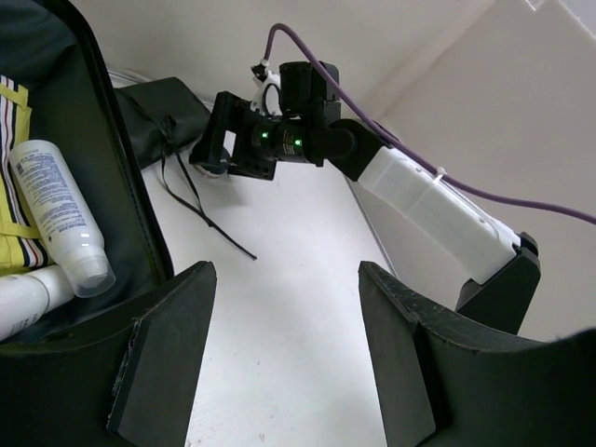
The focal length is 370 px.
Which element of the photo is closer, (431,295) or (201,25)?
(201,25)

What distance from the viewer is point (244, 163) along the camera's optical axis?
51.2 cm

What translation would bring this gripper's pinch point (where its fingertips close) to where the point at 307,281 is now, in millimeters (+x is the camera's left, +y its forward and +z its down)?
(-18, 461, 72)

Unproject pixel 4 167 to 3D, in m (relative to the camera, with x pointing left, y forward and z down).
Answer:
(0.271, 0.329, -0.056)

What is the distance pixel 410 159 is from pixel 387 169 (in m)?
0.030

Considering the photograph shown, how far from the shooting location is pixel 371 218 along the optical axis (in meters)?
0.956

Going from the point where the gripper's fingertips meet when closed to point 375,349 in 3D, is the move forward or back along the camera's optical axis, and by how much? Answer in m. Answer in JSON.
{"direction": "back", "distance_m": 0.030}

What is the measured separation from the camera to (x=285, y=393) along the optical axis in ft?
1.518

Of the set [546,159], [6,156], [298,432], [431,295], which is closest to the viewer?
[6,156]

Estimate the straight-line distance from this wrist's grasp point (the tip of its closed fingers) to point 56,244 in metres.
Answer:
0.253

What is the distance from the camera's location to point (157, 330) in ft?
0.303

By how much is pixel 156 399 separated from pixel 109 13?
1.969 feet

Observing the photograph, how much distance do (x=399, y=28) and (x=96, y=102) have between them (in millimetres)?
642

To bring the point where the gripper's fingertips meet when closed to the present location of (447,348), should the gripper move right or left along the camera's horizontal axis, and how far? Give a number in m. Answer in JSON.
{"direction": "right", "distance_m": 0.031}

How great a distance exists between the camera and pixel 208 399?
0.393 metres

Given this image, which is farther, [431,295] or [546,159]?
[431,295]

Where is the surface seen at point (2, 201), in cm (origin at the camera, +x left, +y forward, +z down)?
(25.2, 30.4, -2.3)

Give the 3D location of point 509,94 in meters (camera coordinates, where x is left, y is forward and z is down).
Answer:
(-0.430, 0.741, -0.276)

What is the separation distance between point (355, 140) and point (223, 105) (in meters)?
0.197

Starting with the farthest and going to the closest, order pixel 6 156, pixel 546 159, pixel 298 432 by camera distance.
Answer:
pixel 546 159, pixel 298 432, pixel 6 156

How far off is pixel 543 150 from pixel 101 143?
2.470ft

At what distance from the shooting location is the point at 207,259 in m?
0.493

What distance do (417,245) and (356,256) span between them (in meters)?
0.197

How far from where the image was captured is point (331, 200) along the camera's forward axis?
815 millimetres

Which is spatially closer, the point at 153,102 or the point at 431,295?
the point at 153,102

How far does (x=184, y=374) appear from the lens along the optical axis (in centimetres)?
11.3

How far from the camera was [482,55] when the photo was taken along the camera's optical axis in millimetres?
777
